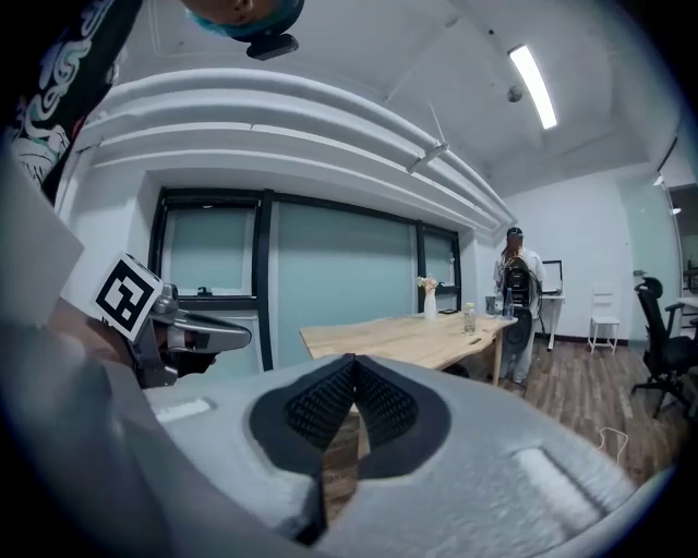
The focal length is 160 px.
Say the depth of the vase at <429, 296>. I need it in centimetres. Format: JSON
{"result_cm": 124.4}
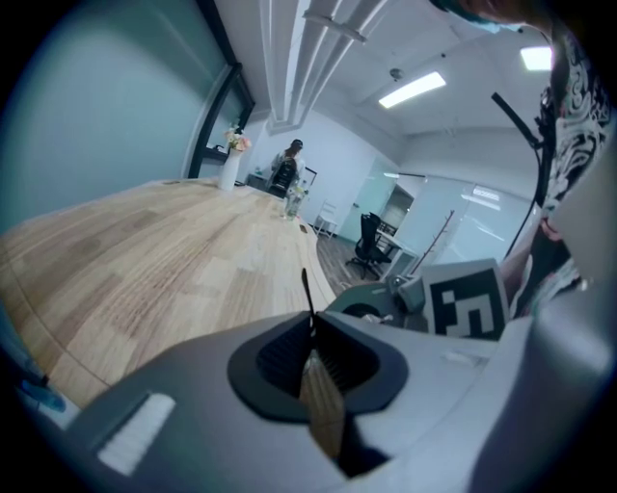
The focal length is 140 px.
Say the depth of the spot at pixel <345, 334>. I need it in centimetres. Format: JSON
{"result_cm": 7.1}
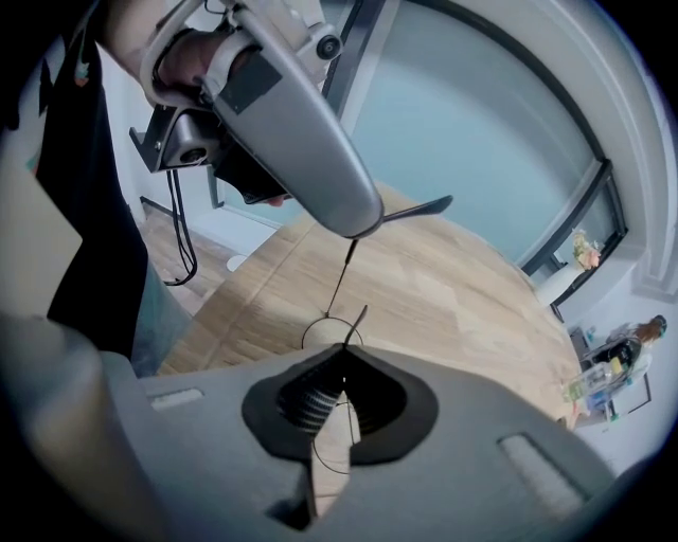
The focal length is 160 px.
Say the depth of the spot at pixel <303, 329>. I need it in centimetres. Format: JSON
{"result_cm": 15.2}
